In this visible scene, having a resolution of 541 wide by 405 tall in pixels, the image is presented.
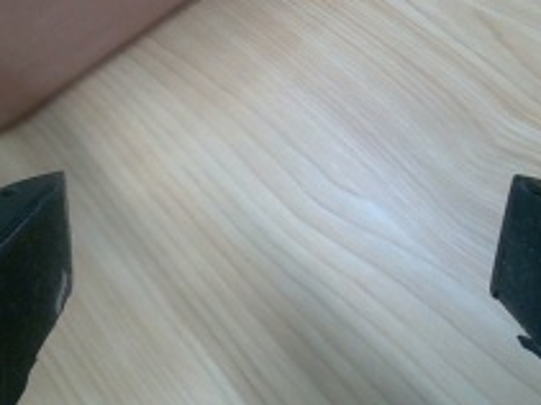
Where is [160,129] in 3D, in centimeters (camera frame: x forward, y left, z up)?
(23.7, 4.8, 3.2)

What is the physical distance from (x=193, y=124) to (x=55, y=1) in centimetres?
7.8

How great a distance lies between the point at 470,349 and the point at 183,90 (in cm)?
15.5

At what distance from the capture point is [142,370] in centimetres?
18.5

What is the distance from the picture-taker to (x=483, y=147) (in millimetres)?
204

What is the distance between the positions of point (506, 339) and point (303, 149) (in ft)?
0.313

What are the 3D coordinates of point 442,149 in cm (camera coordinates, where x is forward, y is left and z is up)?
(20.7, -6.2, 1.9)

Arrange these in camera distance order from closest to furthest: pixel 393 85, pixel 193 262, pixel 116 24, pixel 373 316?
1. pixel 373 316
2. pixel 193 262
3. pixel 393 85
4. pixel 116 24

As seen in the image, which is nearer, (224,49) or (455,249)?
(455,249)

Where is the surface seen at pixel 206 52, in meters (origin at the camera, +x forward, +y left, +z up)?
(0.255, 0.030, 0.070)

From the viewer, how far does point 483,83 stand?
0.219 meters

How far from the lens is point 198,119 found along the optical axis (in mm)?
236

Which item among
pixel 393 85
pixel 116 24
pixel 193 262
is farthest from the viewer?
pixel 116 24

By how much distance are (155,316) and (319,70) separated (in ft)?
0.399

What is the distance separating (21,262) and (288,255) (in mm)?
128

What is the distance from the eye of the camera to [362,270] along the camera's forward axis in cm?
18.9

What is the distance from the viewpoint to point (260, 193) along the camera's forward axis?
0.211 metres

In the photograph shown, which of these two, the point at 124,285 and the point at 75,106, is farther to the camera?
the point at 75,106

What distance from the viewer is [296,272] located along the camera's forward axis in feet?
0.632

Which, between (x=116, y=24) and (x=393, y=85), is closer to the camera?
(x=393, y=85)

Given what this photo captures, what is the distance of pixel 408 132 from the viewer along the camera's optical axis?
21.3cm

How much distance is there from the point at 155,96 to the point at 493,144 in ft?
0.463

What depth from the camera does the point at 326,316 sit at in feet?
0.600
